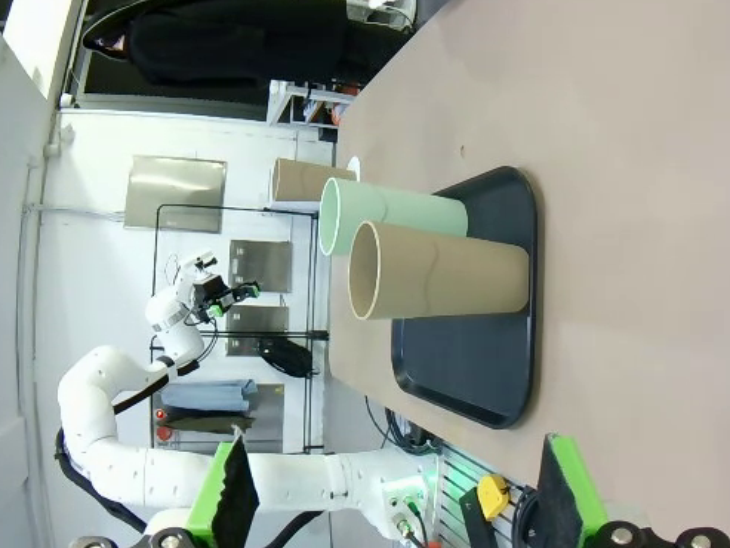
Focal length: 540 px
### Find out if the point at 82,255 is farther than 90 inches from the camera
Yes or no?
Yes

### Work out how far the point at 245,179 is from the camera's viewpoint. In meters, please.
That's 4.274 meters.

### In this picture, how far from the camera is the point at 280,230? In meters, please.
It's roughly 4.341 meters from the lens.

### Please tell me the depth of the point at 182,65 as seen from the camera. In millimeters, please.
2258 millimeters.

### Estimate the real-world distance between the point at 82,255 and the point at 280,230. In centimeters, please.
Estimated: 163.7 centimeters.

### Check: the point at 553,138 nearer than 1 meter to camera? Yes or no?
Yes

